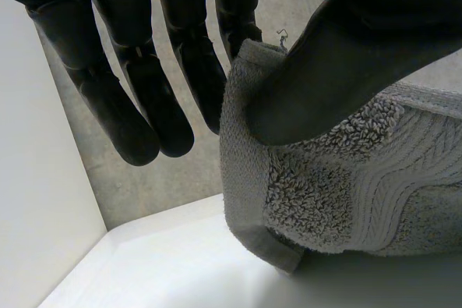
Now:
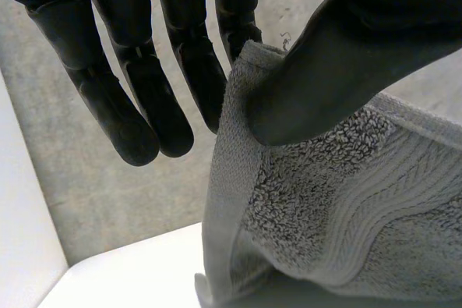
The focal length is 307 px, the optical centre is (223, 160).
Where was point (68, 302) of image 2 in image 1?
[108, 259]
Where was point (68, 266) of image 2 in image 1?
[107, 230]
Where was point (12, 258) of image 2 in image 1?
[51, 213]
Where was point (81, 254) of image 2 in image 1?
[119, 219]
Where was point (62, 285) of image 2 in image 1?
[101, 246]
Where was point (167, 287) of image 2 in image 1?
[210, 244]
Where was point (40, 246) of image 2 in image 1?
[78, 206]
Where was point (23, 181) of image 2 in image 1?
[61, 141]
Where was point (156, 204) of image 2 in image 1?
[194, 168]
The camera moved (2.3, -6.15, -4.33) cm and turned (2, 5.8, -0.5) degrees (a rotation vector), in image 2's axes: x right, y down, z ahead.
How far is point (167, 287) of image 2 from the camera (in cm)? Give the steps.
Match in image 1: (210, 244)
Lens distortion: small
With the camera's turn undone = (210, 244) rotated by (-2, -5.8, 0.5) degrees = (178, 256)
Disparity in y = 256 - 287 = -31 px
Pixels from centre = 256 - 160 = 96 px
Depth = (focal length * move down - pixels from centre * move ahead) / disparity = (307 * (-6.15) - 96 * (-4.33)) / (-31) = (-1888.05 - (-415.68)) / (-31) = -1472.37 / (-31) = 47.5 cm
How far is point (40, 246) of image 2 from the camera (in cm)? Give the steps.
Match in image 1: (78, 206)
Lens distortion: small
With the camera's turn undone = (78, 206) rotated by (-2, -5.8, 0.5) degrees = (36, 218)
Disparity in y = 218 - 246 = -28 px
Pixels from centre = 218 - 160 = 58 px
Depth = (focal length * move down - pixels from centre * move ahead) / disparity = (307 * (-6.15) - 58 * (-4.33)) / (-28) = (-1888.05 - (-251.14)) / (-28) = -1636.91 / (-28) = 58.5 cm
